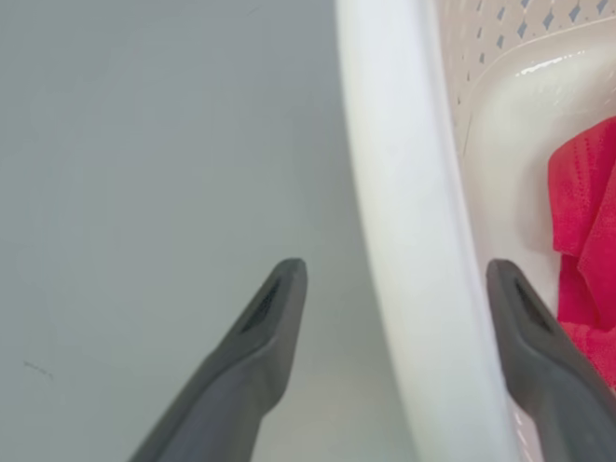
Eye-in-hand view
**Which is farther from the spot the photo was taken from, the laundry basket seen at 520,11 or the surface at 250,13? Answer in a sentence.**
The surface at 250,13 is the more distant one.

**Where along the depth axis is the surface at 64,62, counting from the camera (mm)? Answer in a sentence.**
It's 241 mm away.

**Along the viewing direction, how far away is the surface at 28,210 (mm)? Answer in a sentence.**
That's 238 mm.

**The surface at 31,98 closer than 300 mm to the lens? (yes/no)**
yes

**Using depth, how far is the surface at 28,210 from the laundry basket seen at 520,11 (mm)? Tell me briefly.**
Estimated: 236 mm.

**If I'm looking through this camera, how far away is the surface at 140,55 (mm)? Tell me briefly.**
About 233 mm.

